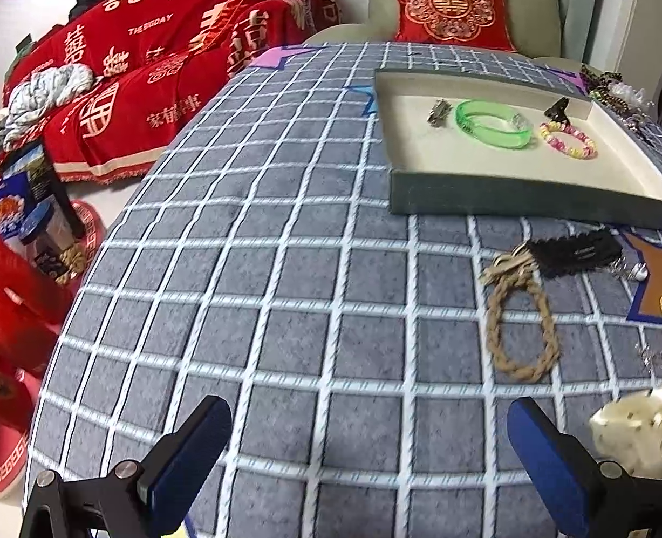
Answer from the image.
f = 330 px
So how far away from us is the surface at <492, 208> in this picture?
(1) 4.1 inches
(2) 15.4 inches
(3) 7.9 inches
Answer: (3)
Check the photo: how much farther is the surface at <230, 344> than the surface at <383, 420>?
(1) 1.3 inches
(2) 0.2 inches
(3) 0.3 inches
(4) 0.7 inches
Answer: (1)
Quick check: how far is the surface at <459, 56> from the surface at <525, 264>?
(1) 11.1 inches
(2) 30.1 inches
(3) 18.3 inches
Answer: (3)
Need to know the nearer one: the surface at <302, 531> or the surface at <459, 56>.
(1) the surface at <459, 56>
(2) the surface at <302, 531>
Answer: (2)
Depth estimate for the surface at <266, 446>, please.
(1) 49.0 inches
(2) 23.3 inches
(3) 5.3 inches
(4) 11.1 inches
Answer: (3)
